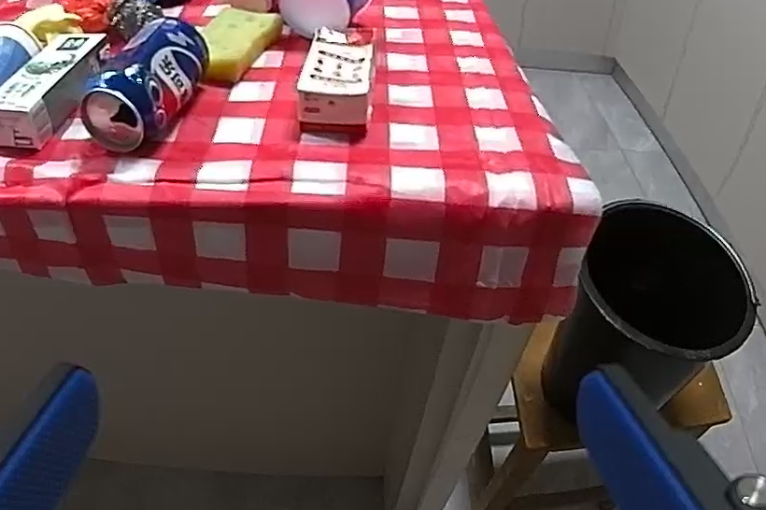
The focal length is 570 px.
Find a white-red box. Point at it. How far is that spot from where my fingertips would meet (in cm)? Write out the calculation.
Where the fingertips would meet: pixel (329, 353), depth: about 13.1 cm
White-red box: pixel (338, 78), depth: about 39.6 cm
Forward = object depth - fingertip depth = 39.6 - 13.1 = 26.5 cm
Right of the fingertips: about 0.6 cm
Down from the fingertips: about -12.4 cm
Total distance = sqrt(forward^2 + right^2 + down^2) = sqrt(26.5^2 + 0.6^2 + (-12.4)^2) = 29.3 cm
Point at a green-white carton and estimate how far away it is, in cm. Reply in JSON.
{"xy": [42, 92], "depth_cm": 38.7}
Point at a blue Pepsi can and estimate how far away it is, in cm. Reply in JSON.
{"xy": [149, 83], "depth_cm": 36.5}
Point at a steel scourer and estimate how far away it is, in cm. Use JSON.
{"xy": [131, 13], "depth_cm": 49.4}
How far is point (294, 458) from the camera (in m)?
0.980
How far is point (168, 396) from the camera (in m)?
0.842
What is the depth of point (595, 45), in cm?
209.7
